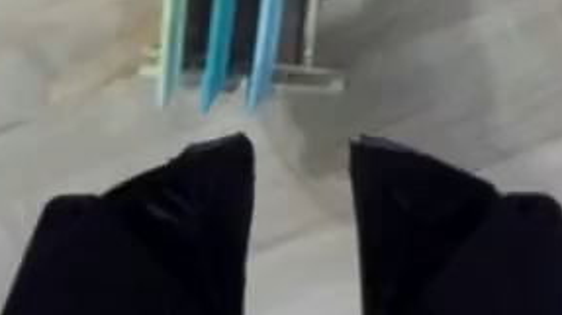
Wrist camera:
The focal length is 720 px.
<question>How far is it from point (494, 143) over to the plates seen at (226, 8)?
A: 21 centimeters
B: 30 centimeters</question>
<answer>A</answer>
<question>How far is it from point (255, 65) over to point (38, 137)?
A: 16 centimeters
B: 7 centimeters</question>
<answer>A</answer>
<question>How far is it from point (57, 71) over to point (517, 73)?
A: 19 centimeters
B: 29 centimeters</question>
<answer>B</answer>
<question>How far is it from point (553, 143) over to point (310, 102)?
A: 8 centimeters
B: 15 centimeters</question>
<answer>B</answer>
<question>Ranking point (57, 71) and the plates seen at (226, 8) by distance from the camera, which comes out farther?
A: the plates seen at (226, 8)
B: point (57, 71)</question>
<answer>B</answer>
